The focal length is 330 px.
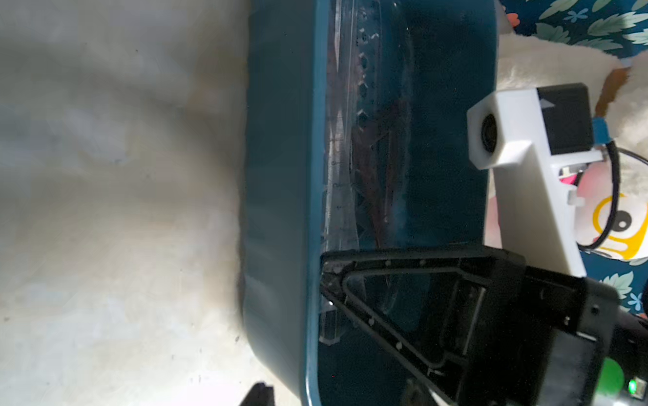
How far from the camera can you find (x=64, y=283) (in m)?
0.120

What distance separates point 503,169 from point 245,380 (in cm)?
16.1

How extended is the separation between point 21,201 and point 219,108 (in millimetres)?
77

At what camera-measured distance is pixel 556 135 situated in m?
0.124

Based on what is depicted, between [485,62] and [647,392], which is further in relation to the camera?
[485,62]

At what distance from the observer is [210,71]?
0.150m

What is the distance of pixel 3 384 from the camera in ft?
0.363

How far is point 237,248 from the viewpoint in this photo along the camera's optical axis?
0.165 metres

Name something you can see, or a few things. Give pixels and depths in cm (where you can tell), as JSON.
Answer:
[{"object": "box", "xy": [281, 171]}, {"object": "stencil ruler", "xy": [369, 44], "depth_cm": 21.9}, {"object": "clear ruler", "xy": [340, 129]}, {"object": "tinted set square", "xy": [385, 160], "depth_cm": 23.6}]

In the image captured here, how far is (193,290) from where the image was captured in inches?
5.98

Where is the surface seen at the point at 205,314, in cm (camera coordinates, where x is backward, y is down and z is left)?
(-15.6, 4.9, 5.5)

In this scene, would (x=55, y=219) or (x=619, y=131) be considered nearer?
(x=55, y=219)

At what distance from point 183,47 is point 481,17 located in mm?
184

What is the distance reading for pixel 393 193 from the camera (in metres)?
0.245

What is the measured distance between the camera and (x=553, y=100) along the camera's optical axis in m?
0.126

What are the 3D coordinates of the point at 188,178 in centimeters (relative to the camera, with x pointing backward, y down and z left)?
(-14.7, -1.0, 5.9)

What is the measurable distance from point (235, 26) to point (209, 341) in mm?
139

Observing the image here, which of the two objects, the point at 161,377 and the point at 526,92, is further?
the point at 161,377
